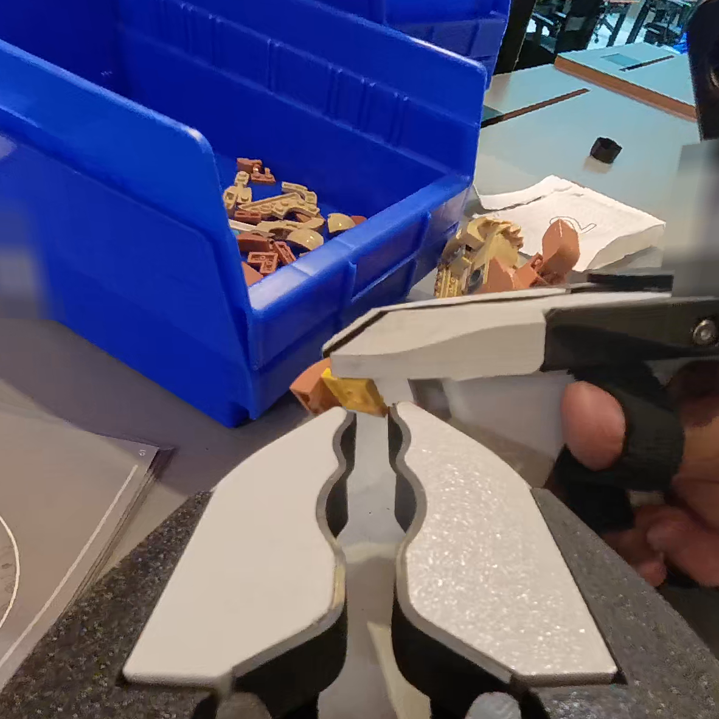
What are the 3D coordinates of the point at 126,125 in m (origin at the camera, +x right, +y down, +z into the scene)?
(-0.065, -0.062, 0.153)

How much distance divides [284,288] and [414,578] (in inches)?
5.38

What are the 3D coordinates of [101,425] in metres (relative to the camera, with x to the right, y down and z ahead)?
(-0.116, 0.032, 0.221)

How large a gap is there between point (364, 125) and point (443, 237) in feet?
0.28

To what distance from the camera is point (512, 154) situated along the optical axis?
0.89m

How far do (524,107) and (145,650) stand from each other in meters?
1.29

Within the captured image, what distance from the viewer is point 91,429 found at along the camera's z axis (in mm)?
218

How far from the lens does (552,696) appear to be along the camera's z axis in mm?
54

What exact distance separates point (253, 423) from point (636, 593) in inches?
7.64

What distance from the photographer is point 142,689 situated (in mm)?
56

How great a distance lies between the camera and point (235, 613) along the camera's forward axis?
0.07 m

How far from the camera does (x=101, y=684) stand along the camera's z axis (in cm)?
5.7

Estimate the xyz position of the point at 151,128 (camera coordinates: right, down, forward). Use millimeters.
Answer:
(-56, -60, 148)

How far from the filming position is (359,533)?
20.0 centimetres

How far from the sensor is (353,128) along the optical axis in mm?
341

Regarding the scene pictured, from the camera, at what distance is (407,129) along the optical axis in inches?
12.75

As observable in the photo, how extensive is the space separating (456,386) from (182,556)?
0.08 m

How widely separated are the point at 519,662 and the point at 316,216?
0.31 metres
